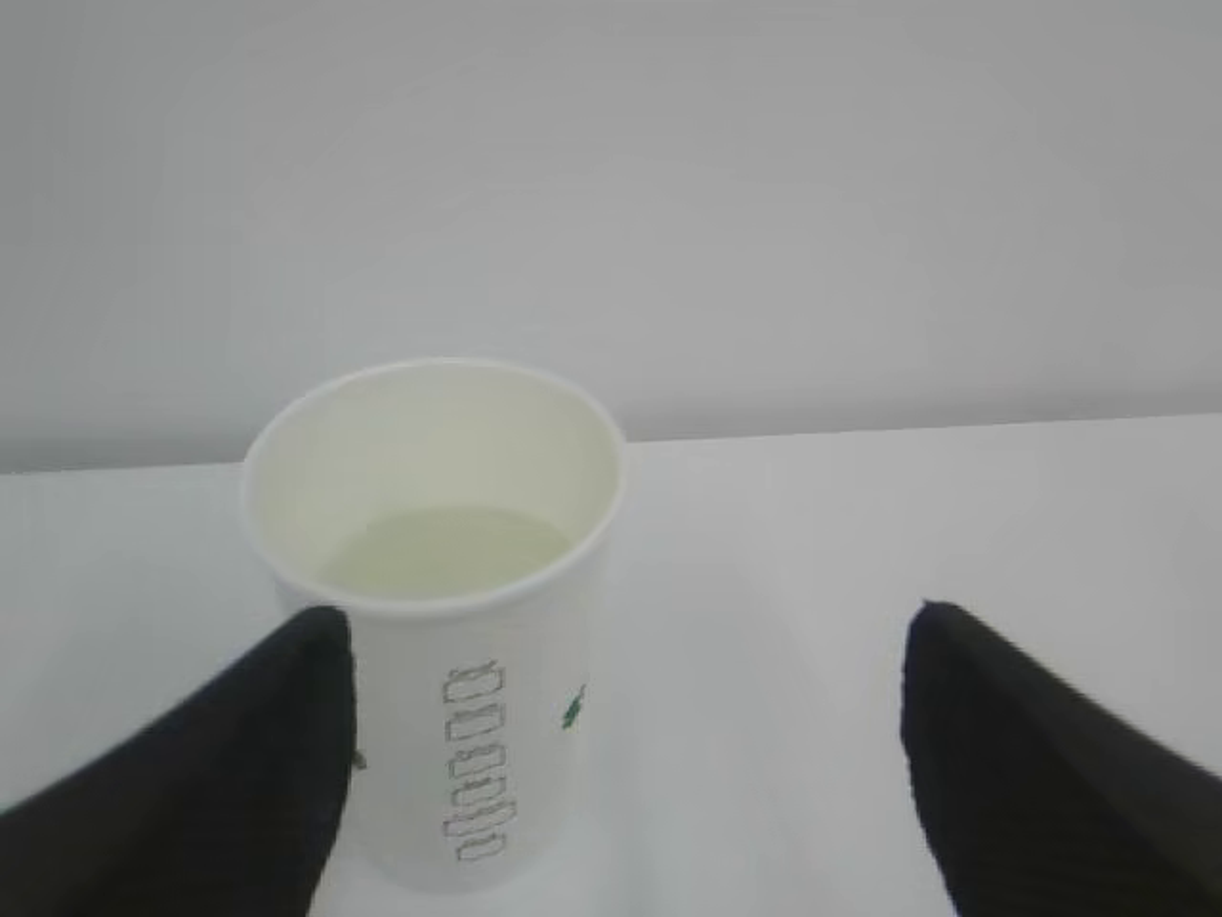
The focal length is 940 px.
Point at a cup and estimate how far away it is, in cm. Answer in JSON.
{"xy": [434, 463], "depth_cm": 25.0}
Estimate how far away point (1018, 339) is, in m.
0.451
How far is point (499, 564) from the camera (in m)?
0.239
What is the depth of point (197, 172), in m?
0.355
